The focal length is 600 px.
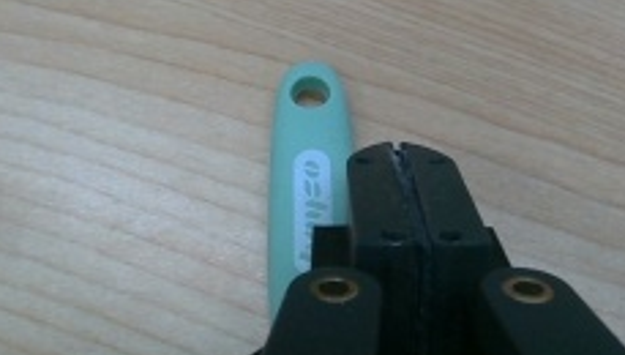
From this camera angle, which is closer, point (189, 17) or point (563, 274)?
point (563, 274)

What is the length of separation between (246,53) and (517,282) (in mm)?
85

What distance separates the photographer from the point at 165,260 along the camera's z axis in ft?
0.382

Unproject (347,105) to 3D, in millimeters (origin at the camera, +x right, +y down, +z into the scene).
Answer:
(8, -16, 128)

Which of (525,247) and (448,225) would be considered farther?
(525,247)

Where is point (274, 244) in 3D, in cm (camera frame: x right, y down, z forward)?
(-0.7, 1.2, 11.2)

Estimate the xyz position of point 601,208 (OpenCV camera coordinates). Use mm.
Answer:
(59, 6, 117)

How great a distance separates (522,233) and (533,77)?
37 millimetres

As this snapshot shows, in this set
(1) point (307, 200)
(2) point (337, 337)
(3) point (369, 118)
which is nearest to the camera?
(2) point (337, 337)

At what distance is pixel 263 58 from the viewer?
0.134 meters

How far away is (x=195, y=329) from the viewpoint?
111 millimetres

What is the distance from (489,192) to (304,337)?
69 mm

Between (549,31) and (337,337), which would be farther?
(549,31)

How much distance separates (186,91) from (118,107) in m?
0.015

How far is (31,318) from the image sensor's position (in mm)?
113

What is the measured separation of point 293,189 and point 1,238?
58mm

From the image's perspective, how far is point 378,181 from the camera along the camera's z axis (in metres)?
0.090

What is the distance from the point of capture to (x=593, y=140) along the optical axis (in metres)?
0.123

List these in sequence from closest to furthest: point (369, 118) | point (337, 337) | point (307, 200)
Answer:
point (337, 337)
point (307, 200)
point (369, 118)

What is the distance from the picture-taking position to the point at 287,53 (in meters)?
0.134

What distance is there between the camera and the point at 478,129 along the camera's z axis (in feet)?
0.411

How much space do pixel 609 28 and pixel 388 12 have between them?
0.171 ft

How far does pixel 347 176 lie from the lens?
92 millimetres
